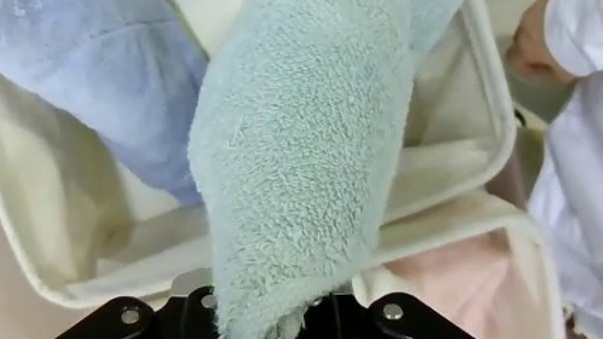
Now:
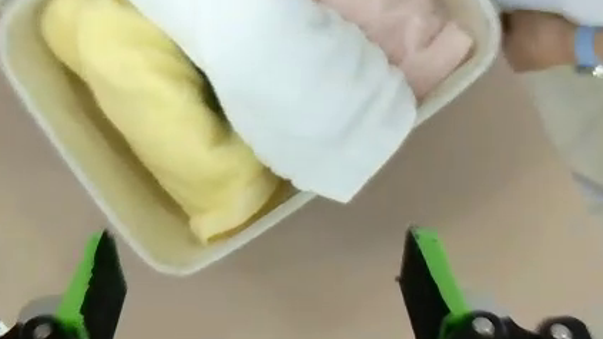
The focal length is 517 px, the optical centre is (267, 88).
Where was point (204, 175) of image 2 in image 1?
out of view
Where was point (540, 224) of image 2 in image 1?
out of view
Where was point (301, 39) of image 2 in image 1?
out of view
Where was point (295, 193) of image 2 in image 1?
out of view
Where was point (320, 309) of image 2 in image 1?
out of view
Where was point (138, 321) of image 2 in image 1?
out of view
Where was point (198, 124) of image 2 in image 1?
out of view
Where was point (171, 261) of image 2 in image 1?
out of view
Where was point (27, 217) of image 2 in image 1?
out of view
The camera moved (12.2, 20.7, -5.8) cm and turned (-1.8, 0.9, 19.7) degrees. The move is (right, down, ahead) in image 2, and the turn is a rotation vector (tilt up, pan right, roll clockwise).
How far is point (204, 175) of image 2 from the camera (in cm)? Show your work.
Match in image 1: out of view, so can't triangulate
Depth by eye ≈ 36.5 cm
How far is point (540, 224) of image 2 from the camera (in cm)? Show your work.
Match in image 1: out of view, so can't triangulate
Depth by eye ≈ 45.9 cm
